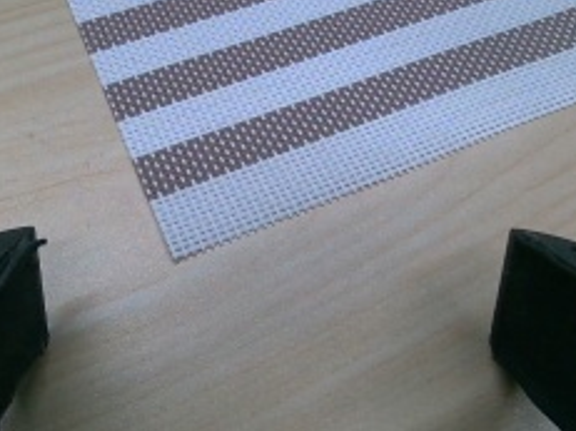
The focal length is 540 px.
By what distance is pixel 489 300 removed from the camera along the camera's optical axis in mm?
110

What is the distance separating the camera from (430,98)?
13.4cm

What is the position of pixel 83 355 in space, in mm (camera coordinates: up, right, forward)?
(-26, -38, 96)

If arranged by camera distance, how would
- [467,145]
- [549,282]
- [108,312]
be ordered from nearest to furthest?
[549,282]
[108,312]
[467,145]

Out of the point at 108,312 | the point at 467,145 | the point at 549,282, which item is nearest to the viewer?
the point at 549,282

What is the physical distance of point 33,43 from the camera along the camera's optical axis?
0.428 ft

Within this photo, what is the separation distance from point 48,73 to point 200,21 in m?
0.041

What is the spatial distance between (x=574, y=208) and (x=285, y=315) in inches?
2.65

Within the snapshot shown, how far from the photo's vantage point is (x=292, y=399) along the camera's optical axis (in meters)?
0.097

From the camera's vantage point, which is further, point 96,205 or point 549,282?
point 96,205

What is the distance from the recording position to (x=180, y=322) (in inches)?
3.97

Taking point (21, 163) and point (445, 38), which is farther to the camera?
point (445, 38)

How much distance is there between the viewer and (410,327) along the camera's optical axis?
0.347ft

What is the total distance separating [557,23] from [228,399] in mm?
127

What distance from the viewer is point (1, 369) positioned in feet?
0.231

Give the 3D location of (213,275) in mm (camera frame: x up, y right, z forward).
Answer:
(-12, -15, 106)

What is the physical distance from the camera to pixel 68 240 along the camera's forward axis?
0.106 m

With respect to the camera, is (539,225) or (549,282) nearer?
(549,282)

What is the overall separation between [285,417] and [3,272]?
0.175 feet

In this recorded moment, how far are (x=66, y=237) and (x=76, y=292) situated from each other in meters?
0.012

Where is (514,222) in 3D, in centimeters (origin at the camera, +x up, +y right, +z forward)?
(-0.2, 4.7, 12.0)

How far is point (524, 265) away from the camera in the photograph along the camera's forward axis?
84 mm

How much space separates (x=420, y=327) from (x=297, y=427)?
0.030 metres
